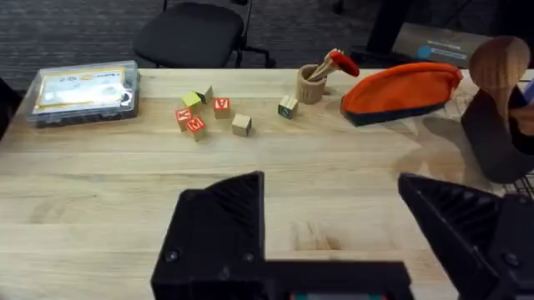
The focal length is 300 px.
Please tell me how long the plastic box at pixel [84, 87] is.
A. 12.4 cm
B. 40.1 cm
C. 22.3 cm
C
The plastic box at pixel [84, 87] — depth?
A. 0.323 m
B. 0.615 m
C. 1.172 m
B
